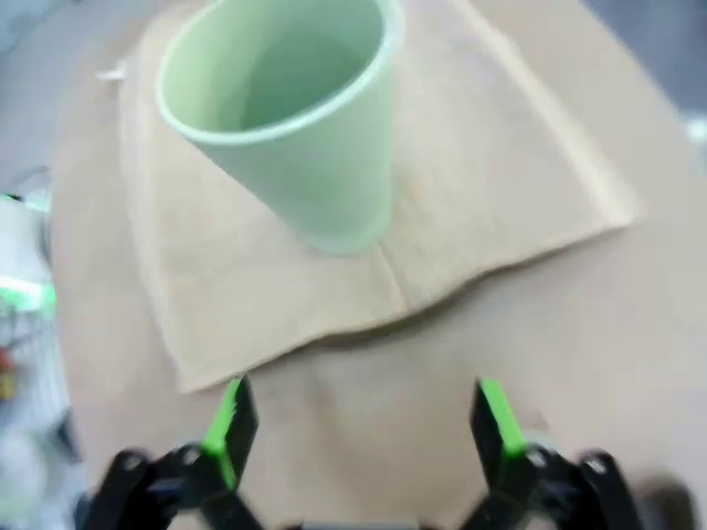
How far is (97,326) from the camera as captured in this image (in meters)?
0.290

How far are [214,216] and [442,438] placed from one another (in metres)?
0.219

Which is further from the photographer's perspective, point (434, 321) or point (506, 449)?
point (434, 321)

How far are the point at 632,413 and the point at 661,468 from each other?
0.053 m

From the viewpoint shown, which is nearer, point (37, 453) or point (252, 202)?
point (252, 202)

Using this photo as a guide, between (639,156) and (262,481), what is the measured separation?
368 millimetres

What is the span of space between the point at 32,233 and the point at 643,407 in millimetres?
710

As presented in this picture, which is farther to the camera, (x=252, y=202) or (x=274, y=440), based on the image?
(x=252, y=202)

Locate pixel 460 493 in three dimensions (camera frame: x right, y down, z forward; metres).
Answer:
(0.064, 0.138, 0.222)

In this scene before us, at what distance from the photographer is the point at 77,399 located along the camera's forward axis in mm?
279

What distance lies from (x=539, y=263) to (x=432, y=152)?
0.103 metres

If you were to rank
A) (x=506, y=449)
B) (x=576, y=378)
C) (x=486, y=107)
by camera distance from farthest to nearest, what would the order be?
(x=486, y=107)
(x=576, y=378)
(x=506, y=449)

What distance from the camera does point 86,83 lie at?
1.245ft

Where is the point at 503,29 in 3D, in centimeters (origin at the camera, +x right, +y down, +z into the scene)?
(13.0, -22.0, 29.6)

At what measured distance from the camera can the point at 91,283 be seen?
301 mm

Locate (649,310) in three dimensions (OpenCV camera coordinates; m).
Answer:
(0.200, 0.025, 0.225)

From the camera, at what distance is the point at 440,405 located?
0.775ft

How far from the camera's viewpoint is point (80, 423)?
27.3cm

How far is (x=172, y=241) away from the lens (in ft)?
0.935

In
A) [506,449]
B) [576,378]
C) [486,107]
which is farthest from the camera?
[486,107]

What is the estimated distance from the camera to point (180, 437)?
25.7 cm

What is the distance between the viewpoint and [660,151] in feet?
0.813

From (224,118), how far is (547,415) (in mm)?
245
